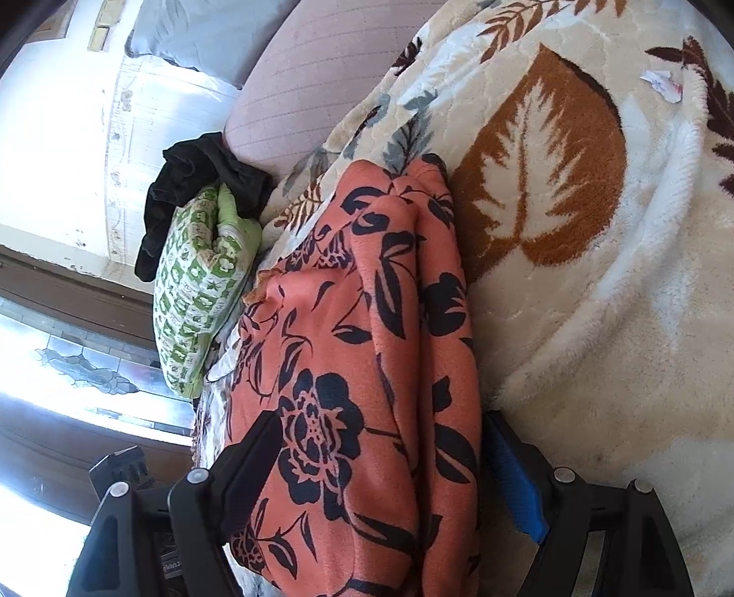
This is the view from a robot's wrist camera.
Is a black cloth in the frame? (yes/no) yes
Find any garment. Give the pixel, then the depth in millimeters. 361,353, 108 millimetres
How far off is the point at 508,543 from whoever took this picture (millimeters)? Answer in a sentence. The point at 508,543 sits 76 millimetres from the camera.
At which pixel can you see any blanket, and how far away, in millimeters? 617,279, 78 millimetres
